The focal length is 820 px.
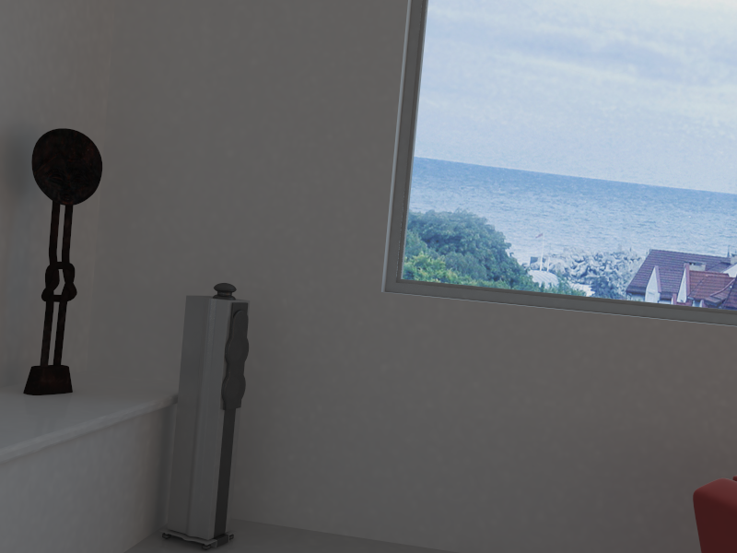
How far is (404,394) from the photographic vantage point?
12.8 feet

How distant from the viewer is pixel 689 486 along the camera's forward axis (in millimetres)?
3655

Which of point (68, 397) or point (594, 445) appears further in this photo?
point (594, 445)

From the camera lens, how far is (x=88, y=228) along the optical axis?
4.13 metres

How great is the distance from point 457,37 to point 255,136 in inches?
43.2

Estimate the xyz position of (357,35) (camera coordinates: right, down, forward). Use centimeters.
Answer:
(-5, -116, 396)

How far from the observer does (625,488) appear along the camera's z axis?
3.71 meters

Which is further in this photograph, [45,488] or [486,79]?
[486,79]

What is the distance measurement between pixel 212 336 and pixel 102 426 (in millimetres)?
670

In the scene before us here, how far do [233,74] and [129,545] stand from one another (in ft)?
7.43

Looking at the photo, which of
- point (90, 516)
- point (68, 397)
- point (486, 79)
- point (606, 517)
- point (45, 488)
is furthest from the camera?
point (486, 79)

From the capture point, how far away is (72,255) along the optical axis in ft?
13.1

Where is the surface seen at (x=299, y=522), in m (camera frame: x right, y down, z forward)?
(-0.34, 1.21, 4.00)

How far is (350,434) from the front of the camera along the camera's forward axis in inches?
156

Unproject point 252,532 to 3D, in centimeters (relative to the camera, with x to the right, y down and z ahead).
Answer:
(-55, 122, 389)

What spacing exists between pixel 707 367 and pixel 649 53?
1474 mm

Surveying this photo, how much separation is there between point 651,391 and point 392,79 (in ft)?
6.20

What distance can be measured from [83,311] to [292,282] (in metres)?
1.09

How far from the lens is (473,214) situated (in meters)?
3.98

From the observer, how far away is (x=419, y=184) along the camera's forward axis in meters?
4.03

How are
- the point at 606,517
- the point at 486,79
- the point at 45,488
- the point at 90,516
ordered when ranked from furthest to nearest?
1. the point at 486,79
2. the point at 606,517
3. the point at 90,516
4. the point at 45,488

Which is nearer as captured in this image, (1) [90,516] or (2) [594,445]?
(1) [90,516]

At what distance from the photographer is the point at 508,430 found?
381 cm
